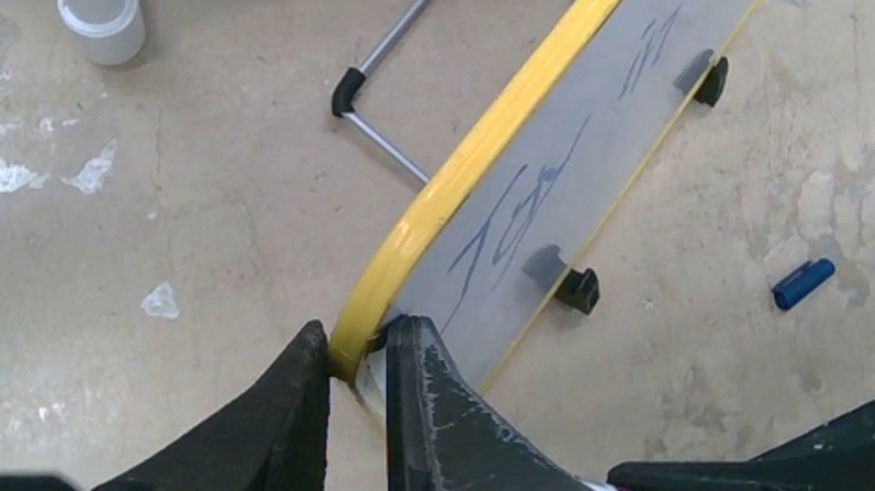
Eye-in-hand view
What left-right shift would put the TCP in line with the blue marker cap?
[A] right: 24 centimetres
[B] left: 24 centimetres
A

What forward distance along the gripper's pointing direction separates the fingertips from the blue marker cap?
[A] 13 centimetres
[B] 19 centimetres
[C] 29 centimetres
B

